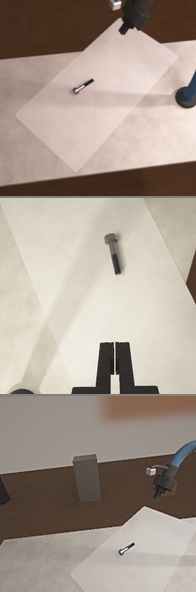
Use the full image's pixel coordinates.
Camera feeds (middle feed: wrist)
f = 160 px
The camera sees the bolt at x=111, y=241 at a depth of 358 millimetres.
The distance separating point x=95, y=231 and the bolt at x=111, y=241 is roughly 59 millimetres.
The camera sees point x=190, y=366 at a depth of 332 millimetres.
The estimated depth of point x=108, y=233 from the camera is 385 millimetres.
A string stretched from point x=33, y=213 to point x=50, y=280 would measure 178 millimetres.
Along the camera's viewing axis, point x=153, y=360 is 347 millimetres out.
Point x=95, y=231 is at a depth of 390 millimetres.
Straight-line distance, point x=108, y=233 to point x=190, y=366: 365 millimetres.
